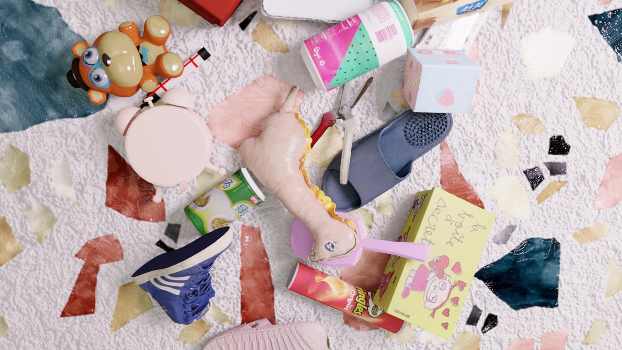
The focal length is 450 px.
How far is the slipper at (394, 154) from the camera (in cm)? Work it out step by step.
Edge pixels: (326, 194), (450, 114)
True size across the view ~ 24.7 cm
Apparent size = sqrt((450 - 326)**2 + (194 - 114)**2) = 148 px
Depth = focal length * true size / apparent size = 450 * 24.7 / 148 = 75.1 cm
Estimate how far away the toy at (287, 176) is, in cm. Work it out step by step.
Edge pixels: (288, 91), (351, 252)
True size across the view ~ 27.7 cm
Apparent size = sqrt((351 - 288)**2 + (252 - 91)**2) = 173 px
Depth = focal length * true size / apparent size = 450 * 27.7 / 173 = 72.1 cm
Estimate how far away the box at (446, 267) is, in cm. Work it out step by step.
Edge pixels: (461, 198), (408, 322)
True size across the view ~ 22.6 cm
Apparent size = sqrt((461 - 408)**2 + (322 - 198)**2) = 135 px
Depth = focal length * true size / apparent size = 450 * 22.6 / 135 = 75.3 cm
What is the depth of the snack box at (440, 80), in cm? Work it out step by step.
Edge pixels: (401, 79), (478, 79)
True size across the view ~ 12.3 cm
Apparent size = 478 - 401 = 77 px
Depth = focal length * true size / apparent size = 450 * 12.3 / 77 = 71.9 cm
